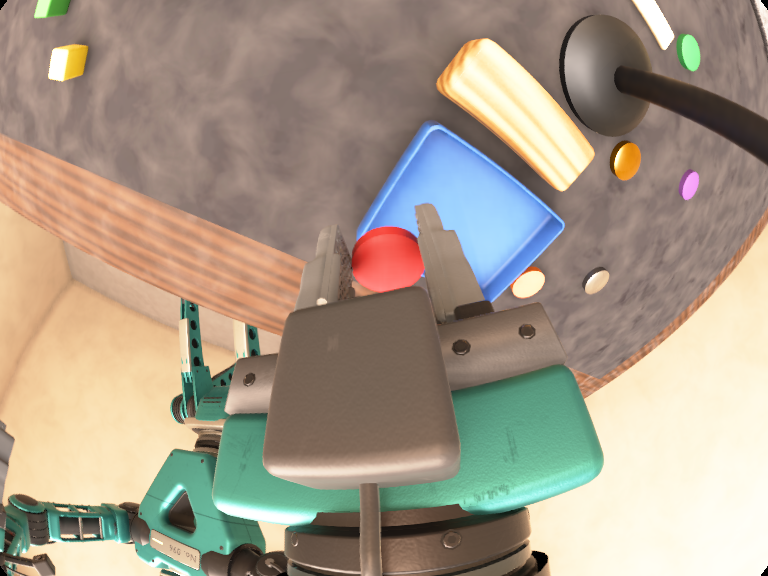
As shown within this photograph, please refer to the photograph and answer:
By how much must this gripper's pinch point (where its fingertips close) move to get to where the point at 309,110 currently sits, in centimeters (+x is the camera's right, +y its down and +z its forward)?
(-5.4, -10.2, 2.2)

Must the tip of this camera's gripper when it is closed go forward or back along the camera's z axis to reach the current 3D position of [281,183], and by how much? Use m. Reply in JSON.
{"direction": "forward", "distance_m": 0.061}

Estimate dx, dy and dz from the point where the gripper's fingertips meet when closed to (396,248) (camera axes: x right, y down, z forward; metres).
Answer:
(0.008, 0.008, -0.005)

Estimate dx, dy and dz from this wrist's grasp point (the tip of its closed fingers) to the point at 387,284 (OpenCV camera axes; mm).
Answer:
(3, 27, 12)

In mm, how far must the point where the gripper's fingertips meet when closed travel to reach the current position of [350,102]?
110

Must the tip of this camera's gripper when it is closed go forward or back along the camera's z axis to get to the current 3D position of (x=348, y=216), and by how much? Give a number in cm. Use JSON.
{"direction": "forward", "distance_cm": 8.8}

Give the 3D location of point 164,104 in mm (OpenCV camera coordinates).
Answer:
(-180, -151, 150)

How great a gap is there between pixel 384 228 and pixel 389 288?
0.124 feet

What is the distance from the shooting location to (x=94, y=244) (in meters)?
0.234

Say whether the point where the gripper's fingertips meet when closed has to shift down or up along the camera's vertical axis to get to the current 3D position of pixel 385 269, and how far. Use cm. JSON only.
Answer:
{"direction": "down", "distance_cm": 1.9}

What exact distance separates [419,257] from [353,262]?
0.120ft

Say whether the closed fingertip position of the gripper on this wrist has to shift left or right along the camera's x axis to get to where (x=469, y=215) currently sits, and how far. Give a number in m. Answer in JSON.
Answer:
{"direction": "right", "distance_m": 0.078}

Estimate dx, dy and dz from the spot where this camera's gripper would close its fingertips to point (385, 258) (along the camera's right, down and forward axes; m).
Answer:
(0.002, 0.013, -0.001)

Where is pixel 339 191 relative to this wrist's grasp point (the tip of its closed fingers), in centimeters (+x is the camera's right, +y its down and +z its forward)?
(-3.6, -5.1, 7.1)

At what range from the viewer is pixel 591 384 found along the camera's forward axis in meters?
0.594

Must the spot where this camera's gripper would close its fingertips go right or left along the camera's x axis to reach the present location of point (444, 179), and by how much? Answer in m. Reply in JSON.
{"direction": "right", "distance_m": 0.051}

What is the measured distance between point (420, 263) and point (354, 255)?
0.037m

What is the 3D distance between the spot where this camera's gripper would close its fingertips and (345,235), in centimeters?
10.9

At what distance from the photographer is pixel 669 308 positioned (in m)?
0.386

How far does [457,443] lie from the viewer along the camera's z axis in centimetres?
3.5
